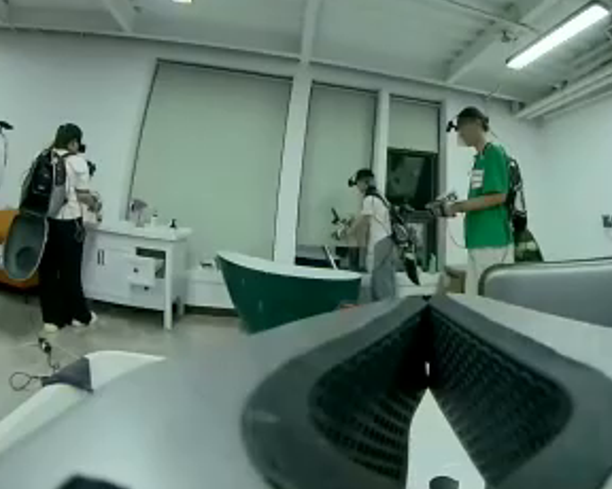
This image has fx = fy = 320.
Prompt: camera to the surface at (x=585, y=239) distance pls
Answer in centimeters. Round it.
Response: 294 centimeters

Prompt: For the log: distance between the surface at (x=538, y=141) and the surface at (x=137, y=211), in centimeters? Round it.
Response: 499 centimeters

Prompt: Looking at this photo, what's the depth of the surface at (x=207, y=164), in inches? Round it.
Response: 138 inches

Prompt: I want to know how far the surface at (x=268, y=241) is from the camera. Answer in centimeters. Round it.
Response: 363 centimeters

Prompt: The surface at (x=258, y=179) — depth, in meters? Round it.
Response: 3.56 meters

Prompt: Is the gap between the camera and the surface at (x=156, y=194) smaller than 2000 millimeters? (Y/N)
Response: N

